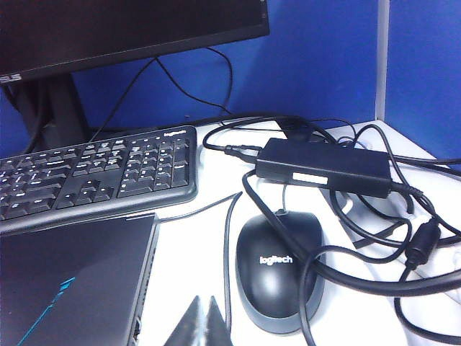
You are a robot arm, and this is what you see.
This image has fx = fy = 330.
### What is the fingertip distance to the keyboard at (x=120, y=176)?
12.1 inches.

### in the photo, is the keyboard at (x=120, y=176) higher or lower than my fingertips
Higher.

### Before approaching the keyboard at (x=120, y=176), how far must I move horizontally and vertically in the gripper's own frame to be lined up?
Left 5.0 inches; down 4.7 inches.

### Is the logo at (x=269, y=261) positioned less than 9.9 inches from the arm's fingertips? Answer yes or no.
Yes.

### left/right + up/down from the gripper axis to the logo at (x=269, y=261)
Right 1.1 inches; down 2.8 inches.

